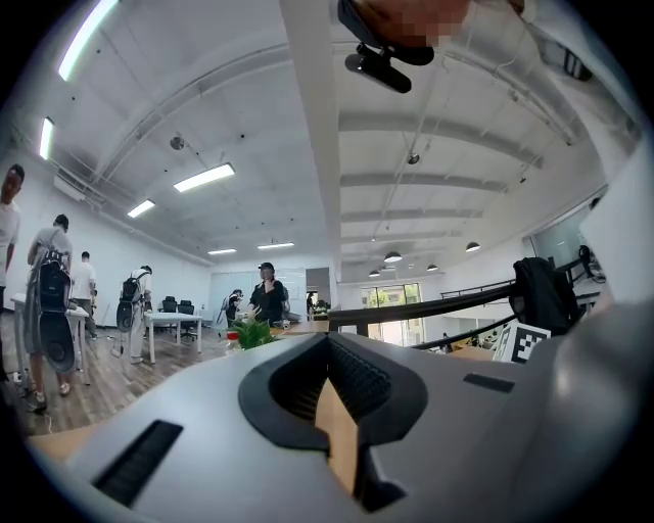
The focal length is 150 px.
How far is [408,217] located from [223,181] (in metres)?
5.557

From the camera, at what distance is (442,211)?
15.350ft

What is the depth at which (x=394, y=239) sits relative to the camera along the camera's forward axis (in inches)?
236.45

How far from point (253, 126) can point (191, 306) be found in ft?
17.054

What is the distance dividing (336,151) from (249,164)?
2.728 meters

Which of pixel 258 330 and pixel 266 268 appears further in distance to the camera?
pixel 266 268

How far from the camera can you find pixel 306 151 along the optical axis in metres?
2.688

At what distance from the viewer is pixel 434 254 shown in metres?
6.445

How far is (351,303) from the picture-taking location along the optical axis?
6.262 metres

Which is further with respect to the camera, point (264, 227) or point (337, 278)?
point (337, 278)

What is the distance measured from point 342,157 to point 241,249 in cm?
555.0

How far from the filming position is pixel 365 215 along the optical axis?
4.969 m

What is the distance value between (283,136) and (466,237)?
760.3cm

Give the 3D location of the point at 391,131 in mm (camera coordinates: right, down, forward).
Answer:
(1089, -2170, 2042)

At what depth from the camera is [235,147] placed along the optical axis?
2334mm

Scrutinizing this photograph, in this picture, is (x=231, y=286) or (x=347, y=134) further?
(x=231, y=286)

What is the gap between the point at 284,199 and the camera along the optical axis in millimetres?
4085

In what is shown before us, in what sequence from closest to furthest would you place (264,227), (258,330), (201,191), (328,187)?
1. (258,330)
2. (328,187)
3. (201,191)
4. (264,227)

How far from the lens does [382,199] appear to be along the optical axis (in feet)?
14.036

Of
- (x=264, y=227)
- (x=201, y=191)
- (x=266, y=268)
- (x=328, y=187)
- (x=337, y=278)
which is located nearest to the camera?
(x=328, y=187)

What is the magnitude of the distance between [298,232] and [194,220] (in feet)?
12.876

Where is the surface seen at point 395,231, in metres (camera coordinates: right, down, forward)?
(2.784, -1.154, 5.893)

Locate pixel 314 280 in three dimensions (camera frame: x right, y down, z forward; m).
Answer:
(-0.515, 0.823, 6.084)
